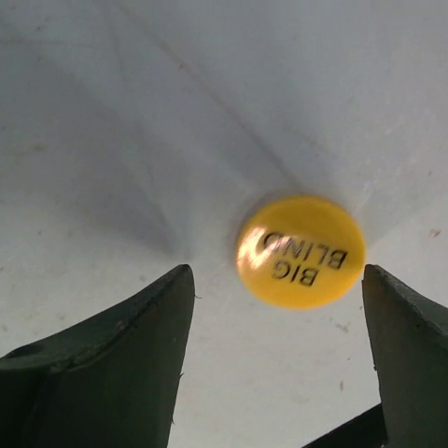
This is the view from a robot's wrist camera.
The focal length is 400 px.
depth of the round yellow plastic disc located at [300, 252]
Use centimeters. Maybe 15.2 cm.
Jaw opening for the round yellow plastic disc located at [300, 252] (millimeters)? I'd put it at 49 mm.
